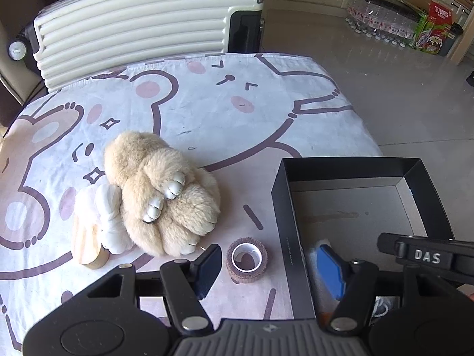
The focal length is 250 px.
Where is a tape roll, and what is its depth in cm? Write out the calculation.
Location: (246, 259)
Endpoints: (246, 237), (246, 283)
Size in pixels = 283 - 237 = 46 px
Actual size ≈ 4.6 cm
Distance = focal length · actual size / size in pixels = 250 · 4.6 / 46 = 25.0 cm
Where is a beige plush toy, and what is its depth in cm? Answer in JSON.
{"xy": [169, 207], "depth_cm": 23.3}
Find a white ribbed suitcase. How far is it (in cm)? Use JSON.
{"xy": [173, 10], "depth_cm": 34.6}
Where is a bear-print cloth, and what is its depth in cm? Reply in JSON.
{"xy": [237, 113], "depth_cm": 37.8}
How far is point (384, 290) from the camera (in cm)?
8.5
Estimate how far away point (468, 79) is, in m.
1.16
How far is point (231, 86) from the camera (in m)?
0.41
